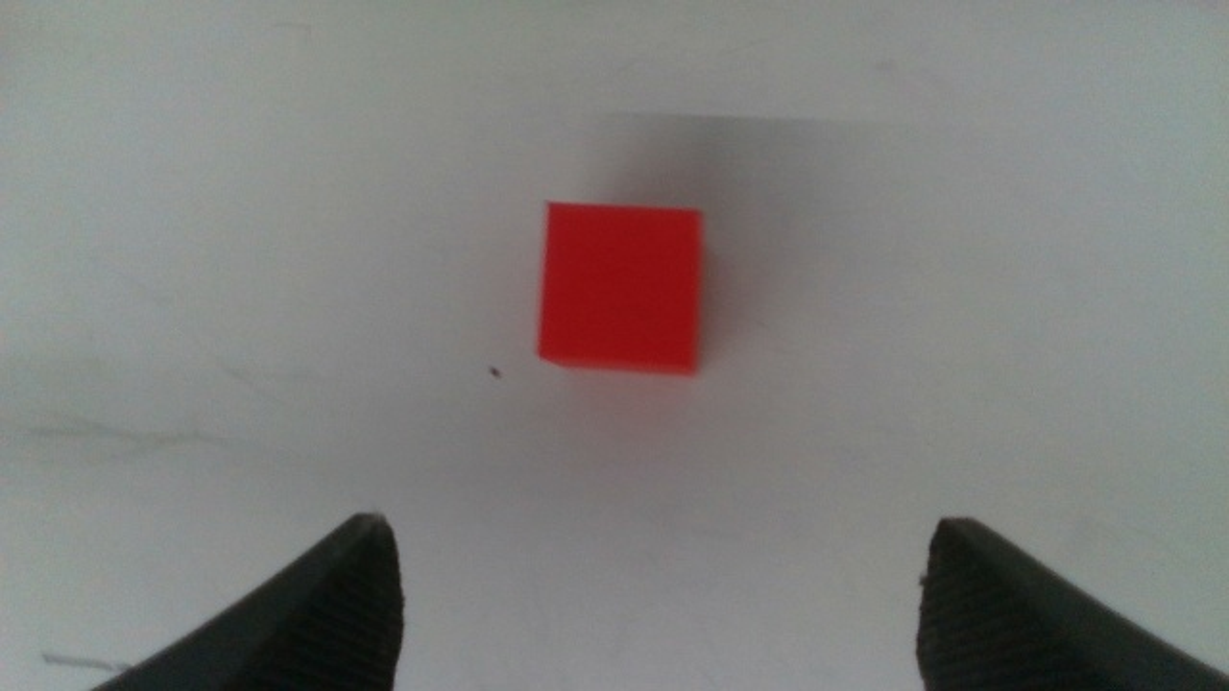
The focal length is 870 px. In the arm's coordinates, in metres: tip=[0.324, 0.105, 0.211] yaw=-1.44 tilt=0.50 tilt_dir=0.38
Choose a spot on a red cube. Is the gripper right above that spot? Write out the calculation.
Red cube: pixel (619, 288)
Going straight down, the gripper lands at: (707, 503)
Error right in the image ≈ -0.026 m
Error up in the image ≈ 0.069 m
Image right, in the arm's axes = (cos(yaw), sin(yaw)) = (cos(-1.44), sin(-1.44)) = (0.130, -0.991)
Image up, in the arm's axes = (-sin(yaw), cos(yaw)) = (0.991, 0.130)
Move = error right × image right + error up × image up = -0.026 × (0.130, -0.991) + 0.069 × (0.991, 0.130) = (0.065, 0.035) m
New position = tip + move = (0.324, 0.105) + (0.065, 0.035) = (0.389, 0.140) m
Distance to move = √(0.065² + 0.035²) = 0.074 m
Lined up (within 0.02 m)? 0.074 ≥ 0.02, so no
